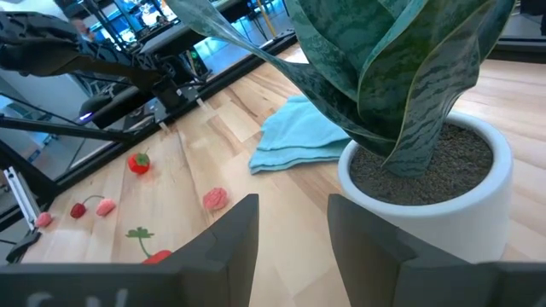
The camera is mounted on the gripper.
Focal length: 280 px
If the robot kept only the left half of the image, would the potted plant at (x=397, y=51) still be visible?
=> no
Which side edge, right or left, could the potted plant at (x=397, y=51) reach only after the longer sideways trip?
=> left
